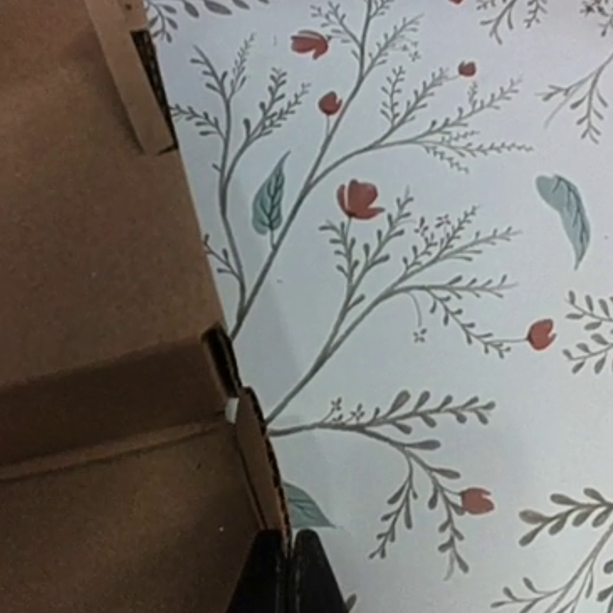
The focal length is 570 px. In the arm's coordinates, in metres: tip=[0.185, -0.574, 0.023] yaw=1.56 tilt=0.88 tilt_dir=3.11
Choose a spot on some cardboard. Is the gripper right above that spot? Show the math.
Cardboard: at (9, 481)
Where the gripper would land: (284, 551)
Gap right in the image ≈ -0.058 m
Gap up in the image ≈ 0.011 m
Image right, in the arm's axes = (cos(yaw), sin(yaw)) = (cos(1.56), sin(1.56)) = (0.011, 1.000)
Image up, in the arm's axes = (-sin(yaw), cos(yaw)) = (-1.000, 0.011)
Move = gap right × image right + gap up × image up = -0.058 × (0.011, 1.000) + 0.011 × (-1.000, 0.011) = (-0.012, -0.058) m
Goal = tip + move = (0.185, -0.574) + (-0.012, -0.058) = (0.173, -0.632) m
Distance to move = √((-0.012)² + (-0.058)²) = 0.059 m
Lined up (within 0.02 m)? 0.059 ≥ 0.02, so no
